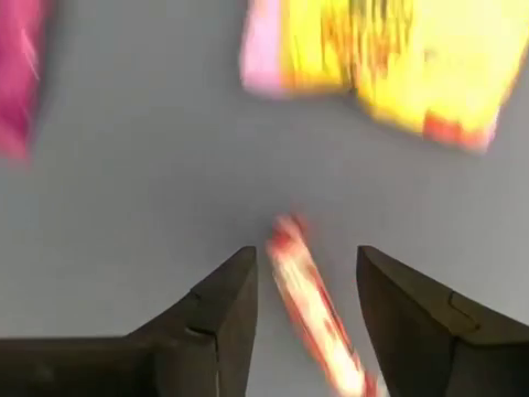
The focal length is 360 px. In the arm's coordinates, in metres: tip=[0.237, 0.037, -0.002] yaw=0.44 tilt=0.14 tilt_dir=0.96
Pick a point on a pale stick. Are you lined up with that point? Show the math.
Pale stick: pixel (313, 309)
Where the gripper would land: (303, 250)
Offset right in the image ≈ 0.003 m
Offset up in the image ≈ -0.020 m
Image right, in the arm's axes = (cos(yaw), sin(yaw)) = (cos(0.44), sin(0.44)) = (0.905, 0.426)
Image up, in the arm's axes = (-sin(yaw), cos(yaw)) = (-0.426, 0.905)
Move = offset right × image right + offset up × image up = 0.003 × (0.905, 0.426) + (-0.020) × (-0.426, 0.905) = (0.011, -0.017) m
Goal = tip + move = (0.237, 0.037) + (0.011, -0.017) = (0.248, 0.020) m
Length of the move = √(0.011² + (-0.017)²) = 0.02025 m
Lined up (within 0.02 m)? 0.02025 ≥ 0.02, so no
